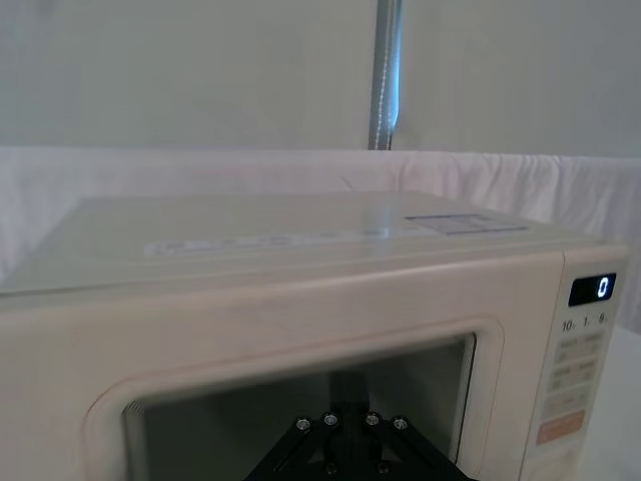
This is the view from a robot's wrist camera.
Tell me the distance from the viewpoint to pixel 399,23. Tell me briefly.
Depth: 80.6 centimeters.

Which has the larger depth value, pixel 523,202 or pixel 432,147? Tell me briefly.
That's pixel 432,147.

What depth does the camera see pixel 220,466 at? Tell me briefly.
About 23.0 centimeters.

